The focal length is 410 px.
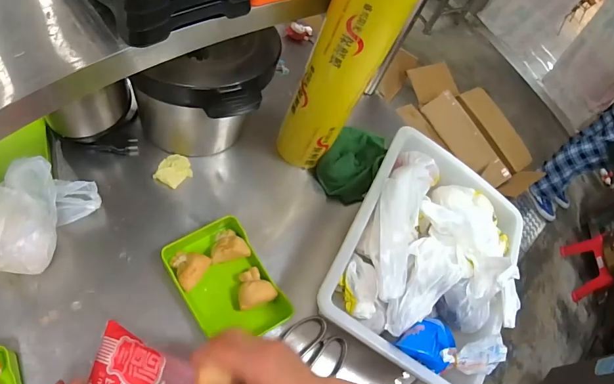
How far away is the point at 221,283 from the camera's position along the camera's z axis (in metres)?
0.533

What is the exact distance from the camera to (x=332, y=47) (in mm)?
464

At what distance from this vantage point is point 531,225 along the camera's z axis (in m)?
2.062

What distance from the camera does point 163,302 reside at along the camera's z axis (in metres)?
0.497

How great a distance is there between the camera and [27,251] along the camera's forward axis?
40.6 cm

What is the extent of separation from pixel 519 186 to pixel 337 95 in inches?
61.90

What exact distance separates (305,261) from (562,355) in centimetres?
190.2

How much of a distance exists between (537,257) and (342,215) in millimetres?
1820

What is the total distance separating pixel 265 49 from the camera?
0.532 m

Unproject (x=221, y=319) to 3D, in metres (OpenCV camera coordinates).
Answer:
(-0.109, 0.166, 0.499)

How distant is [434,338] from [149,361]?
36.9 cm

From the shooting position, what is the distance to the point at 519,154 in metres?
1.897

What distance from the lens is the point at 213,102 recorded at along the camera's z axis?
476mm

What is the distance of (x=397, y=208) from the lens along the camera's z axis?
555mm

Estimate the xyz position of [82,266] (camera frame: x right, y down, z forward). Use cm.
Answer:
(-31.1, 9.6, 49.3)

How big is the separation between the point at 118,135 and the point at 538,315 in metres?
2.034

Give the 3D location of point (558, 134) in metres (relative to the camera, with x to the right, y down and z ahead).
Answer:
(1.876, -0.511, 2.568)
